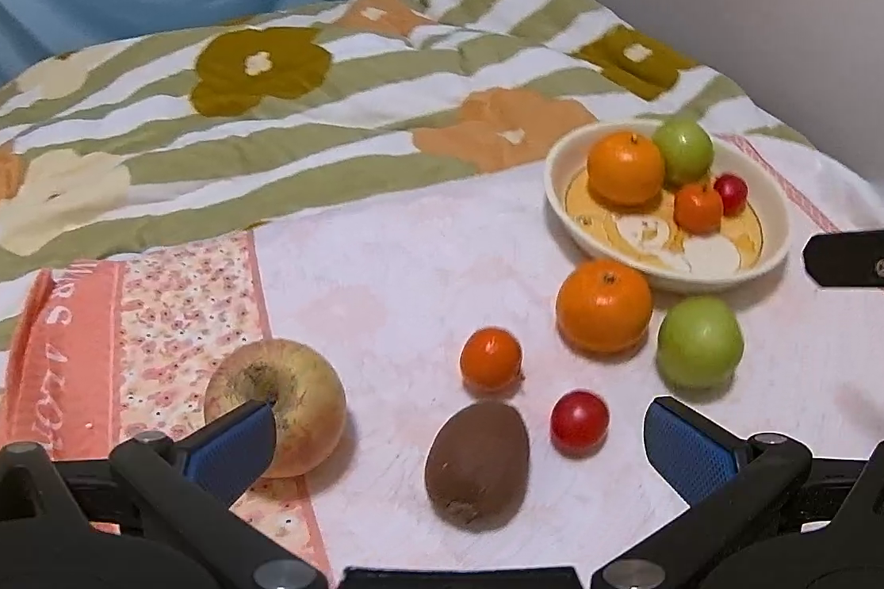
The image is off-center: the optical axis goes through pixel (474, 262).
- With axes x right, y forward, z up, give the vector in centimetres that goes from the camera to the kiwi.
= [0.8, 27.0, -9.0]
